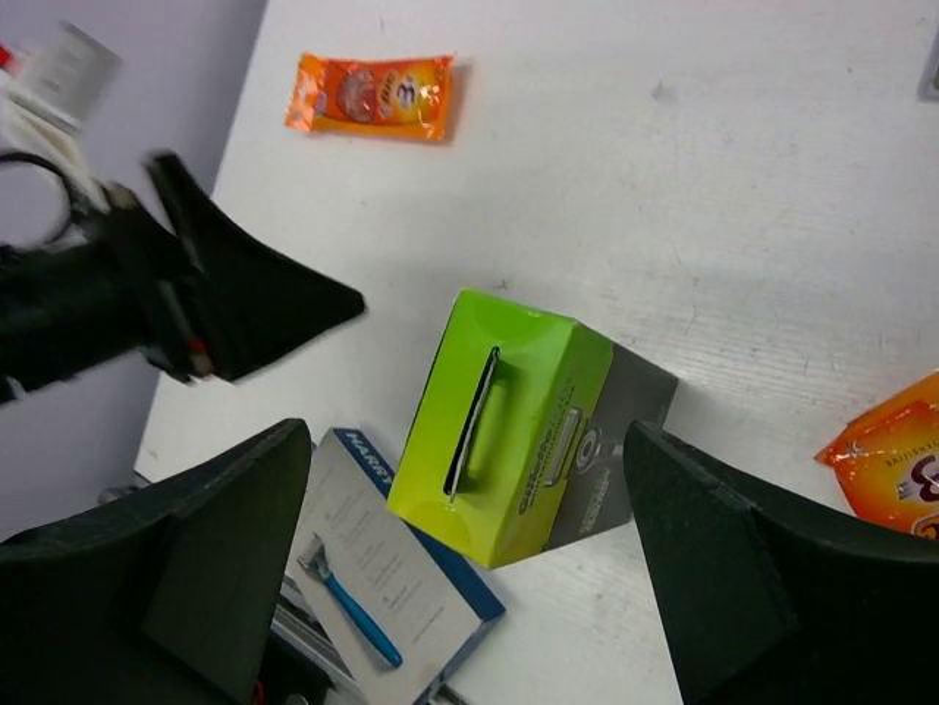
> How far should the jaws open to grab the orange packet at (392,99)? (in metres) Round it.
Looks like 0.06 metres.
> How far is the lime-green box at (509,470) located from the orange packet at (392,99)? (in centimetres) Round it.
Approximately 39 centimetres.
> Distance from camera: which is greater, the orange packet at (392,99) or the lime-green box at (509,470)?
The orange packet is deeper.
